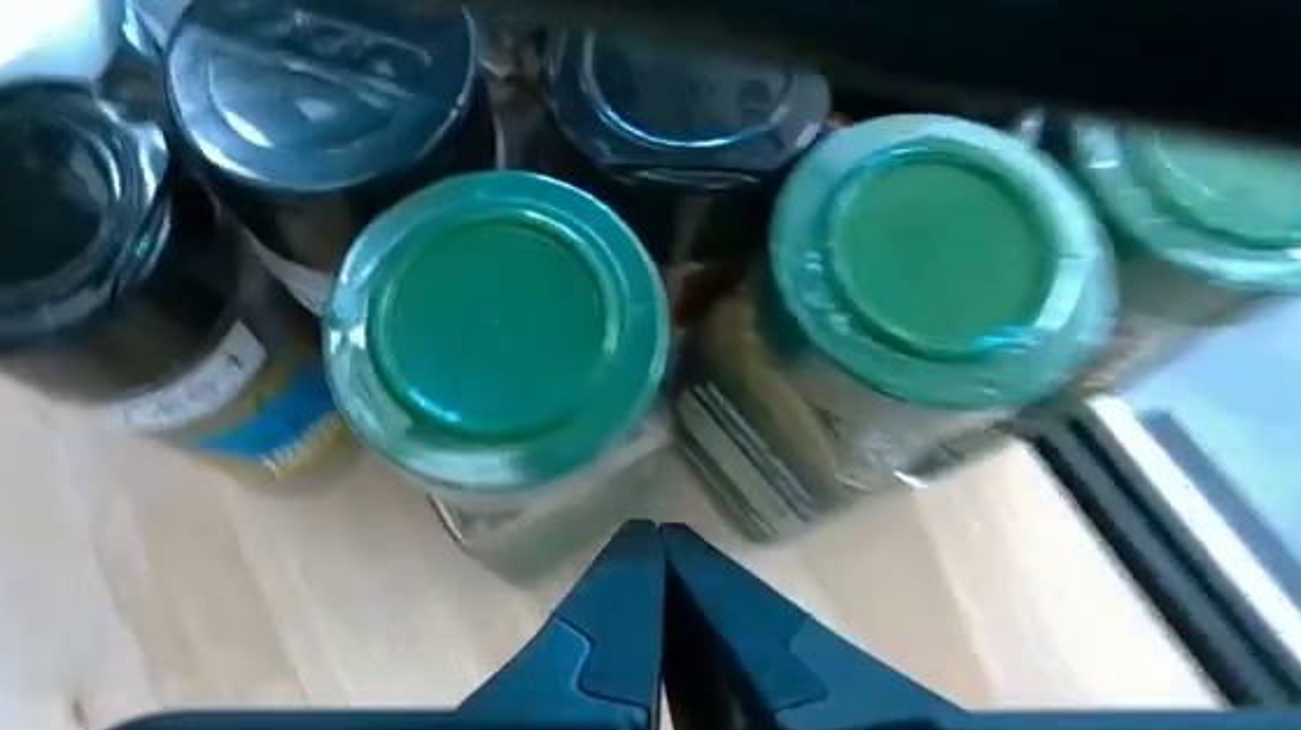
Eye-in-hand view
The camera sees the green-lidded spice jar at (929, 318) at a depth of 10 cm.
Relative to the camera, the green-labelled jar at (1208, 201) sits at a depth of 10 cm.
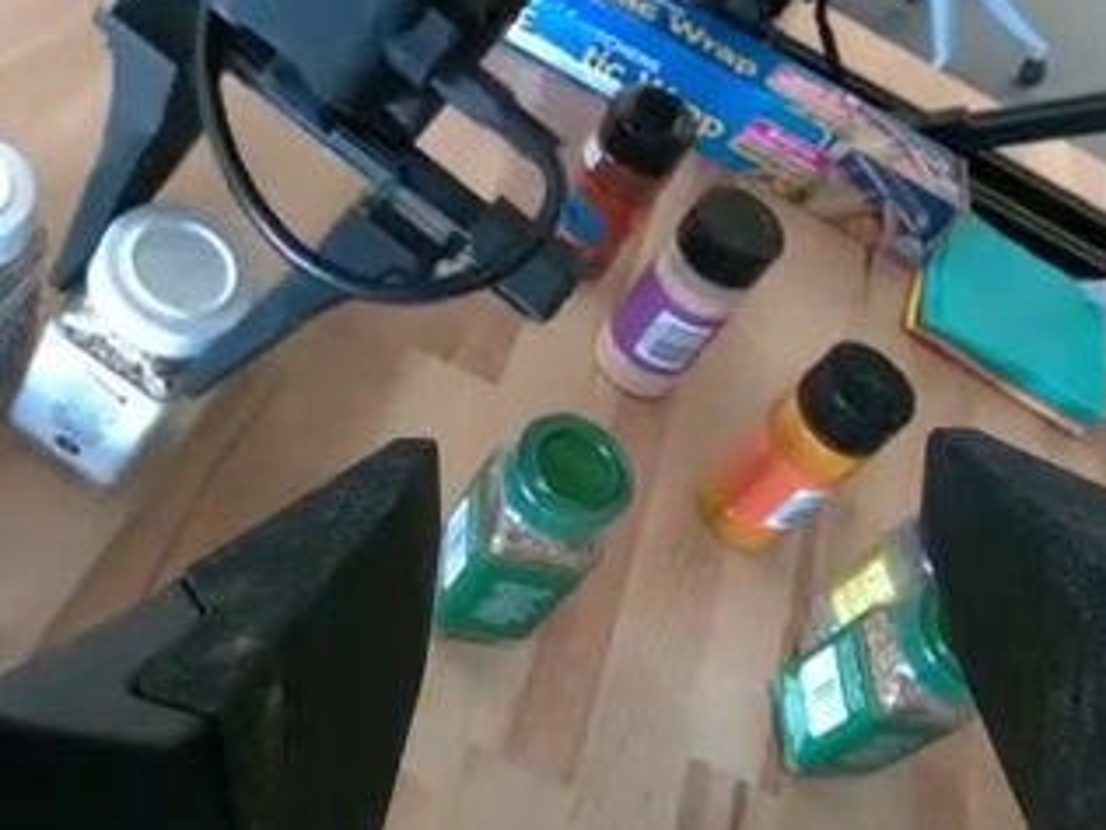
The camera sees the green-lidded jar at (547, 495) at a depth of 38 cm.
Relative to the camera, the white-capped spice jar at (106, 411) sits at a depth of 34 cm.
